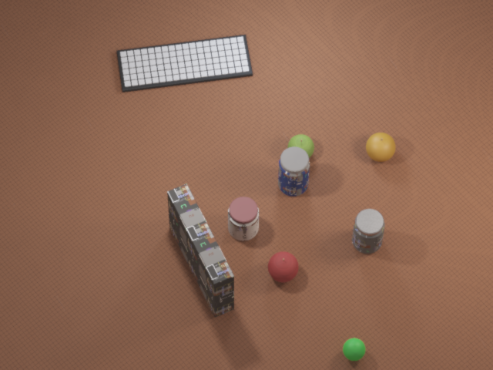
- Estimate the distance from the camera to the jar at [243, 218]. (Unit: m)
- 4.77 m.
- Can you tell how far the spot at pixel [186, 260] is from the camera? (Unit: m)
- 4.83 m.
- What distance separates the jar at [243, 218] from the ball at [353, 349]? (Unit: m)
- 0.44 m.
- Is the ball at [353, 349] in excess of 7 m from the lens?
- No.
- how far away is the spot at pixel [29, 55] from the spot at pixel [419, 257]
(Unit: m)
- 1.21 m.
- Determine the distance from the spot at pixel [186, 260] to the spot at pixel [448, 111]. (Unit: m)
- 0.83 m.
